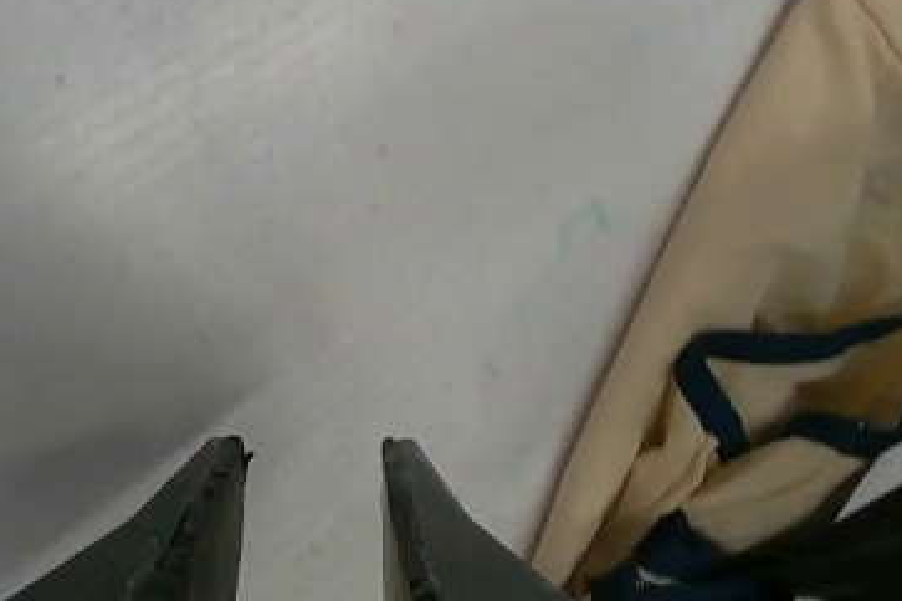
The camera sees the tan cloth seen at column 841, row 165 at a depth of 22 cm.
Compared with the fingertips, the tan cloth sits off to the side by 12 cm to the right.
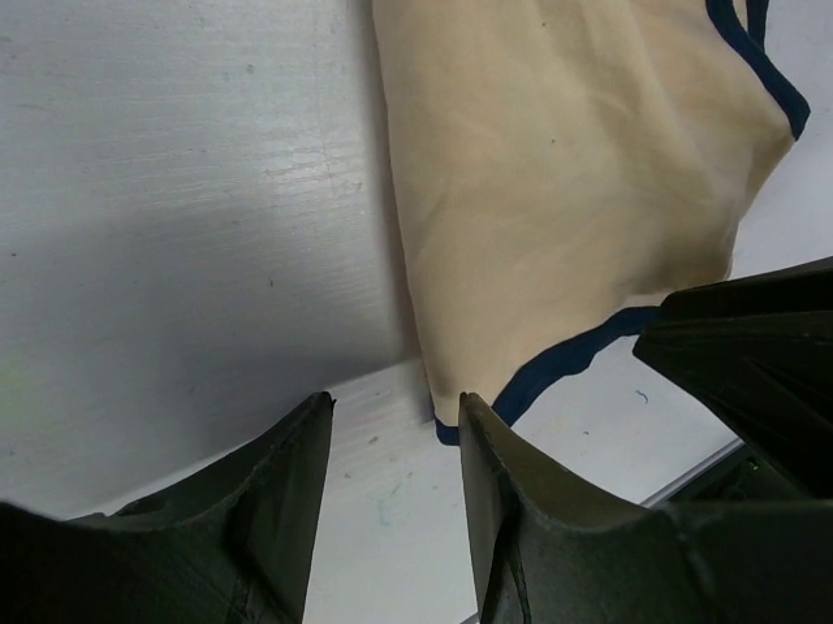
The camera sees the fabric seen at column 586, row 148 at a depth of 15 cm.
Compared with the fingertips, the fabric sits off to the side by 6 cm to the right.
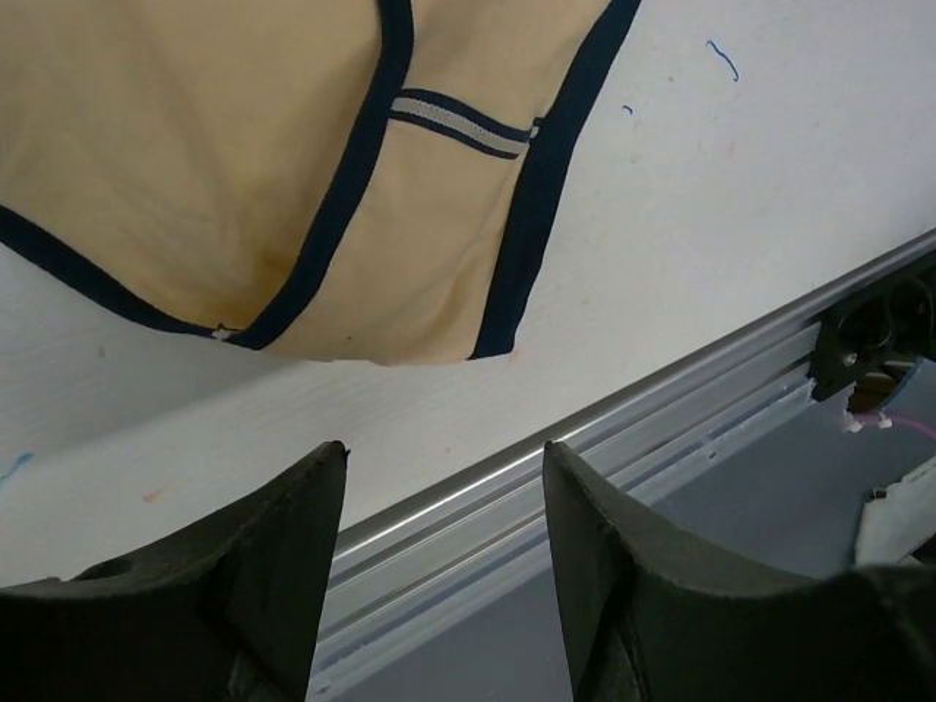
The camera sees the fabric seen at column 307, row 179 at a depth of 15 cm.
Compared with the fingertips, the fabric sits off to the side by 4 cm to the left.
